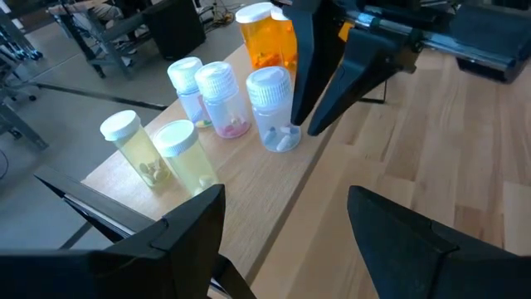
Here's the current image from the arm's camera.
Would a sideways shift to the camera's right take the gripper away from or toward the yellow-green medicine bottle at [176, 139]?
away from

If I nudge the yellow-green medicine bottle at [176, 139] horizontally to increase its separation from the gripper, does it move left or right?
left

